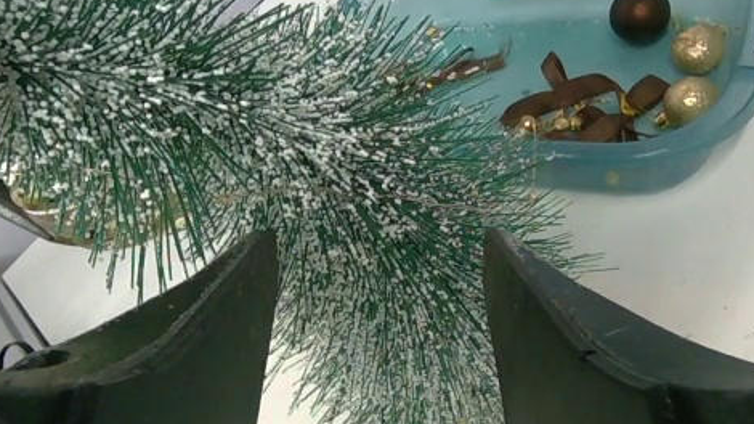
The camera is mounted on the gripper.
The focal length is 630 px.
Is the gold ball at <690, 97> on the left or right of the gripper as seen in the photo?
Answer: right
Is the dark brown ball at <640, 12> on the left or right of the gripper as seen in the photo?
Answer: right
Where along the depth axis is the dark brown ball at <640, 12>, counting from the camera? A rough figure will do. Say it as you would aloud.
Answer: twenty inches
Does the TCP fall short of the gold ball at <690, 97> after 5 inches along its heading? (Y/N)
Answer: Y
